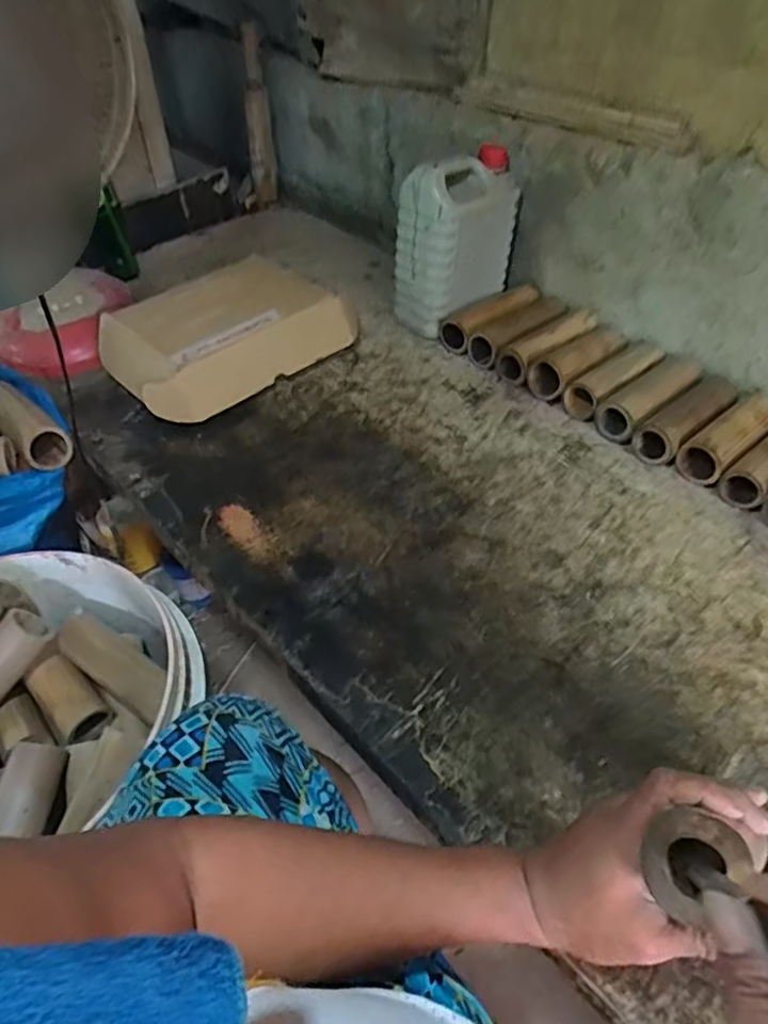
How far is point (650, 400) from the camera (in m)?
0.83
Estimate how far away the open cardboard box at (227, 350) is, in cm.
90.7
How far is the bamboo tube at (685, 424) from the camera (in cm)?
81.7
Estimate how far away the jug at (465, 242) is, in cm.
94.9
